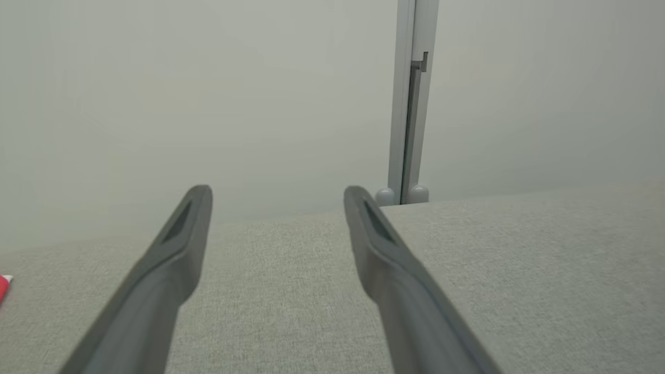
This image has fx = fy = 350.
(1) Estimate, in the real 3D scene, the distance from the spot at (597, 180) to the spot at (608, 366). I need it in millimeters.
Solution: around 719 millimeters
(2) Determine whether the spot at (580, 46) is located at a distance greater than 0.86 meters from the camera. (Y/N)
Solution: N
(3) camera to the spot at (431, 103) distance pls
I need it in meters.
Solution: around 0.66 meters
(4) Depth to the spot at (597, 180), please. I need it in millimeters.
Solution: around 801 millimeters
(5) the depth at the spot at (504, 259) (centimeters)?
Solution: around 31 centimeters
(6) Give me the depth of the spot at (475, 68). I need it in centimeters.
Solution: around 64 centimeters
